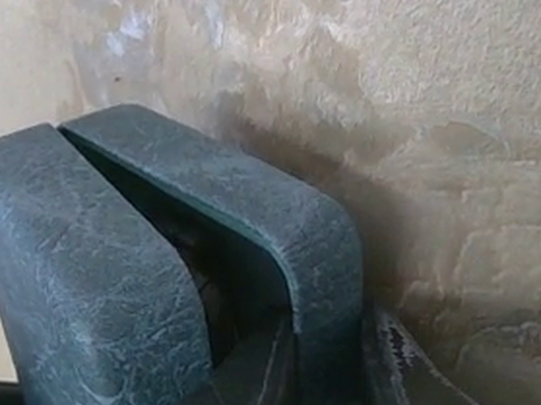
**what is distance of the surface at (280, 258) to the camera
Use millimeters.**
122 mm.

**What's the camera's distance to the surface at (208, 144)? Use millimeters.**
145 mm.

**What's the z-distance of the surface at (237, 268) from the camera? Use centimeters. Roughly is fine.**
13 cm.

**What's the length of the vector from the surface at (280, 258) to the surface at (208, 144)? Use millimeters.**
32 mm.

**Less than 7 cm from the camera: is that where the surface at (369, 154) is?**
No.

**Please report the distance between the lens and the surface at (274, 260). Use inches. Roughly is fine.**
5 in.

